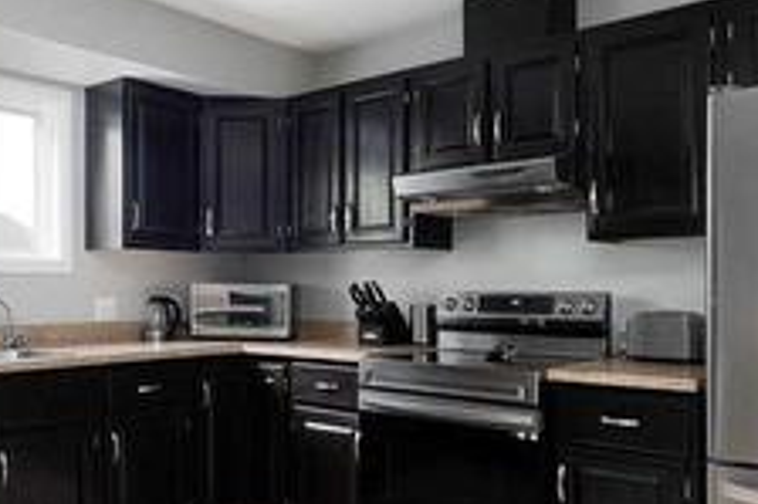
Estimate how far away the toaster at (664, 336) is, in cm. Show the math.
Opposite edges: (623, 336), (705, 336)
Physical span ≈ 30.3 cm
Span in pixels = 705 − 623 = 82 px
Focal length ≈ 760 px
Depth = focal length × physical span / span in pixels = 760 × 30.3 / 82 = 280.8 cm
